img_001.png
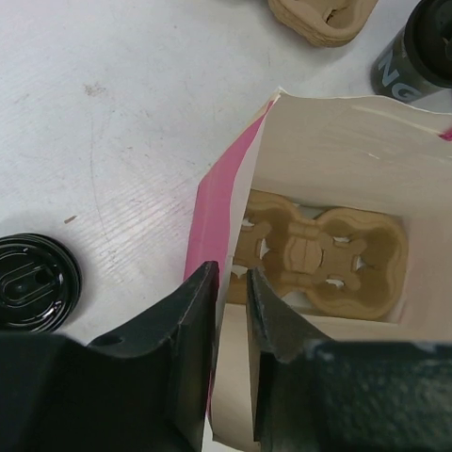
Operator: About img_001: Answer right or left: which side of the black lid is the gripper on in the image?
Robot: right
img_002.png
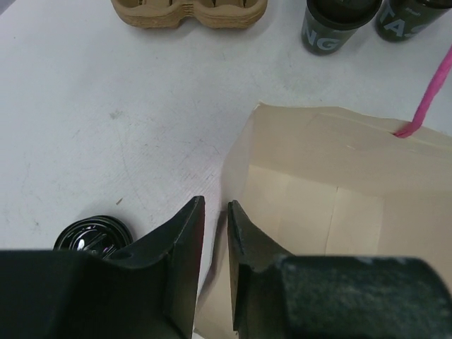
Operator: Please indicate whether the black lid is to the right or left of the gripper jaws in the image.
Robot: right
